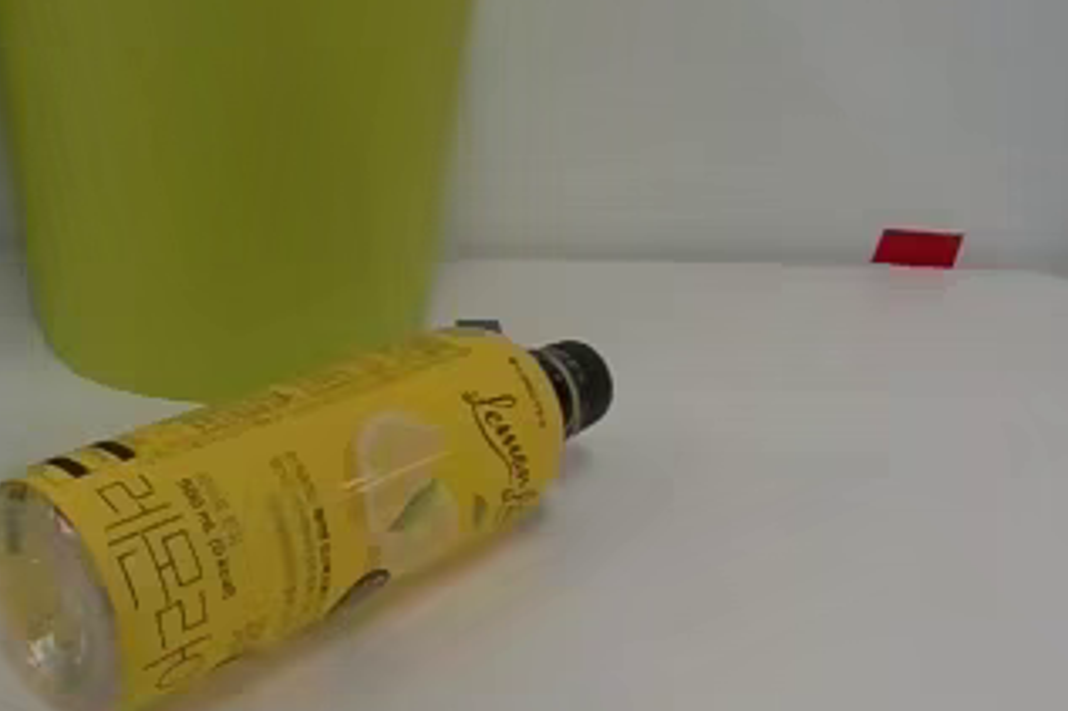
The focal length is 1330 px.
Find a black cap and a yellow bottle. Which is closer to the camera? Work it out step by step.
Black cap: at (581, 385), depth ≈ 42.1 cm
Yellow bottle: at (149, 564), depth ≈ 29.5 cm
Depths: 29.5 < 42.1
Closer to the camera: yellow bottle
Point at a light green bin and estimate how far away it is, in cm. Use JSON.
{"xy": [227, 11], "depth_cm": 41.2}
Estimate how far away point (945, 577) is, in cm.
40.6
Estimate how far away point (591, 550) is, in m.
0.410
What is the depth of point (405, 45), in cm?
44.4
